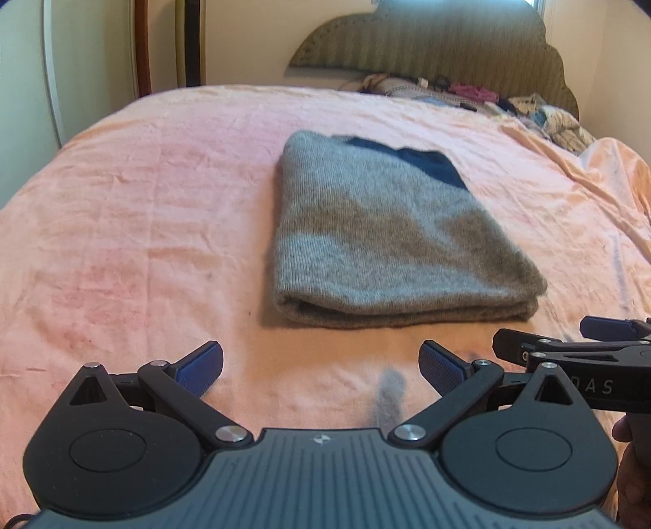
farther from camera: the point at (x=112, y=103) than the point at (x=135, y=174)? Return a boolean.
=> True
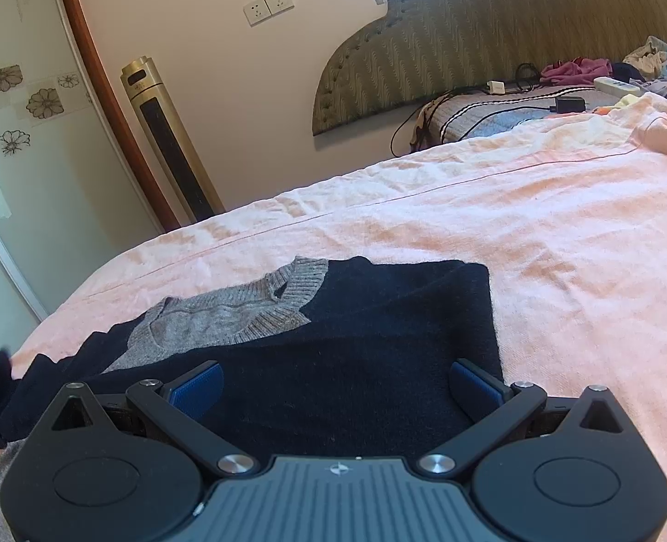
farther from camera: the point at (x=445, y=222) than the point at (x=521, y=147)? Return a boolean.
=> False
